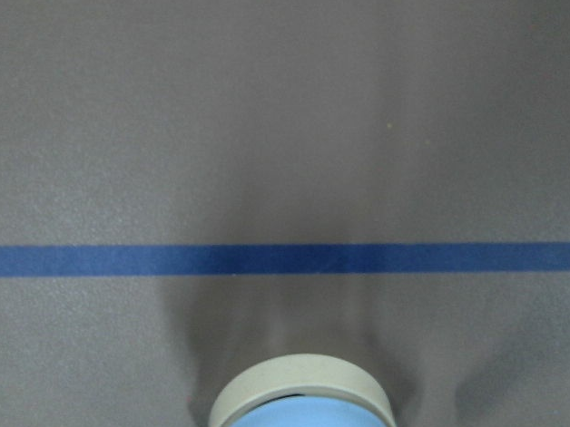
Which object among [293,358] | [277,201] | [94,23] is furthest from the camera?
[293,358]

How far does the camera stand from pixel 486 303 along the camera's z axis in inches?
5.97

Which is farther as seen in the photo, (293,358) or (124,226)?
(293,358)

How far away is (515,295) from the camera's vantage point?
0.15m

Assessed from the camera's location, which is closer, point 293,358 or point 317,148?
point 317,148

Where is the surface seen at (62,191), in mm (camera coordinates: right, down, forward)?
(-68, -7, 129)

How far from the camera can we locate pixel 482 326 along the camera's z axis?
155 mm

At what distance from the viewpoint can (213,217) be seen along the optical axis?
0.13 metres

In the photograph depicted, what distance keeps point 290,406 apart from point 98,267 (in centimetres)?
7.9

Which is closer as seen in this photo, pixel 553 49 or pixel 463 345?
pixel 553 49

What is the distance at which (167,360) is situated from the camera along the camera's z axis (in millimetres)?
154

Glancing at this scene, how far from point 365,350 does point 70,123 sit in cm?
12.5

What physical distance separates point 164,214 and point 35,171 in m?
0.04

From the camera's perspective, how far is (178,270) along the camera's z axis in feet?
0.46

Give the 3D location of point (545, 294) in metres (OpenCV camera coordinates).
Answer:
(0.094, 0.029, 0.151)

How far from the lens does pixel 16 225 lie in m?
0.13

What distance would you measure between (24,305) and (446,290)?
0.15 metres

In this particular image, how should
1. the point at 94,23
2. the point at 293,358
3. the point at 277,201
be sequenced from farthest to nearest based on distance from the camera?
the point at 293,358 > the point at 277,201 > the point at 94,23

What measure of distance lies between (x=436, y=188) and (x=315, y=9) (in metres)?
0.07

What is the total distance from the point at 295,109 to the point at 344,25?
0.03 m

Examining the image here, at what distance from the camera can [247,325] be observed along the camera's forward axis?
0.493 ft

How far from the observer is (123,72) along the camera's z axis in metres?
0.12

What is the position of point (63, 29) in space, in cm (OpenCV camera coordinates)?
(-5.9, -4.9, 11.2)
